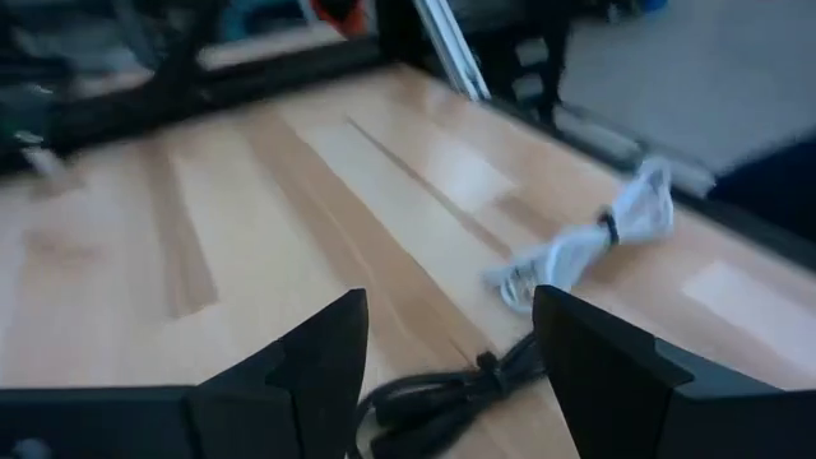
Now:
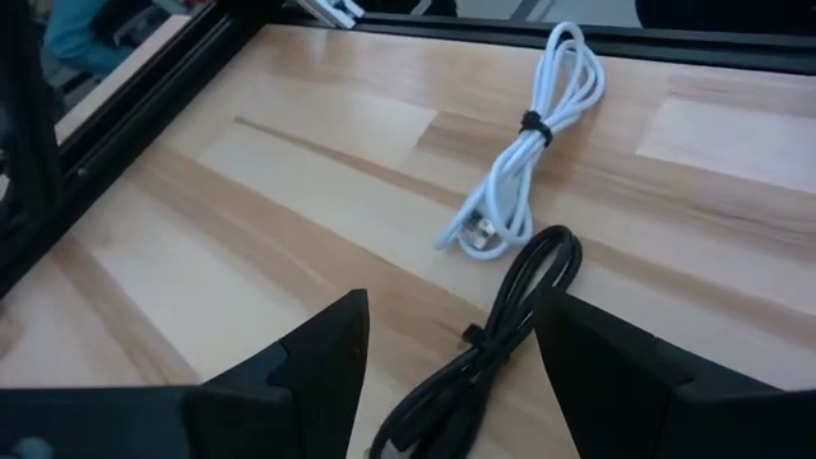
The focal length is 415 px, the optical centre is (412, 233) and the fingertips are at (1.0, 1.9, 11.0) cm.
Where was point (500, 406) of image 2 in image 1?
[480, 433]
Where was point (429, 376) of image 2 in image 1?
[428, 373]
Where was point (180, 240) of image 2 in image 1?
[256, 184]
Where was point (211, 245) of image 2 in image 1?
[279, 198]
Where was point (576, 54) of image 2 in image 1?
[658, 197]
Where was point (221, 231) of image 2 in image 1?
[293, 192]
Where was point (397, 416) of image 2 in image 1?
[387, 388]
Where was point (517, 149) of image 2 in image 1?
[586, 236]
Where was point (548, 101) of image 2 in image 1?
[625, 216]
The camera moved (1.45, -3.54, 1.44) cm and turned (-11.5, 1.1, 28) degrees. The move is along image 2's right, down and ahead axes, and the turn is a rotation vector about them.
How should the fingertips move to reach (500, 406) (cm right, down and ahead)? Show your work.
In image 1: (480, 433)
Lens distortion: small
Corrected for the turn = (480, 433) rotated by (11.5, -1.1, -28) degrees = (529, 292)
Shift in y = 292 - 406 = -114 px
Pixels from centre = 292 - 233 = 59 px
Depth = (focal length * move down - pixels from centre * move ahead) / shift = (415 * (-3.54) - 59 * 1.44) / (-114) = (-1469.1 - 84.96) / (-114) = -1554.06 / (-114) = 13.6 cm
Right of the camera = (x - centre x) * depth / focal length = (500 - 412) * 13.6 / 415 = 2.9 cm
Down from the camera = (y - centre y) * depth / focal length = (406 - 233) * 13.6 / 415 = 5.7 cm
Offset = (right, down, depth) - fingertips = (2.9, 5.7, 13.6) - (1.0, 1.9, 11.0) = (1.9, 3.8, 2.6) cm
Would the fingertips close on that exact spot? no
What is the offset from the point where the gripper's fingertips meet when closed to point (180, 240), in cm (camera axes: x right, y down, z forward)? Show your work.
In image 1: (256, 184)
Lens distortion: small
Corrected for the turn = (256, 184) rotated by (11.5, -1.1, -28) degrees = (218, 185)
Shift in y = 185 - 240 = -55 px
Pixels from centre = 185 - 233 = -48 px
Depth = (focal length * move down - pixels from centre * move ahead) / shift = (415 * (-3.54) - (-48) * 1.44) / (-55) = (-1469.1 - (-69.12)) / (-55) = -1399.98 / (-55) = 25.5 cm
Right of the camera = (x - centre x) * depth / focal length = (180 - 412) * 25.5 / 415 = -14.3 cm
Down from the camera = (y - centre y) * depth / focal length = (240 - 233) * 25.5 / 415 = 0.4 cm
Offset = (right, down, depth) - fingertips = (-14.3, 0.4, 25.5) - (1.0, 1.9, 11.0) = (-15.3, -1.5, 14.5) cm
Would the fingertips close on that exact spot? no
